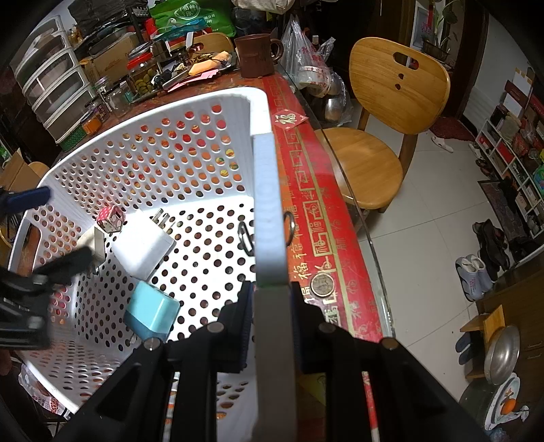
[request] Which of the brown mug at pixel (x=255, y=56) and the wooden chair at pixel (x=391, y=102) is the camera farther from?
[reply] the wooden chair
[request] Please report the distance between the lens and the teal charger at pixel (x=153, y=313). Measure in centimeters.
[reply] 17.1 cm
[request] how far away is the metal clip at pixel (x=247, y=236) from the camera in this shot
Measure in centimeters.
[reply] 22.0 cm
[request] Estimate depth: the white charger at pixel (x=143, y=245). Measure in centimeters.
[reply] 20.2 cm
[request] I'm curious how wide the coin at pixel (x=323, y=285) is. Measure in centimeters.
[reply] 2.4 cm
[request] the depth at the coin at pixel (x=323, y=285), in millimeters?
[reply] 185 mm
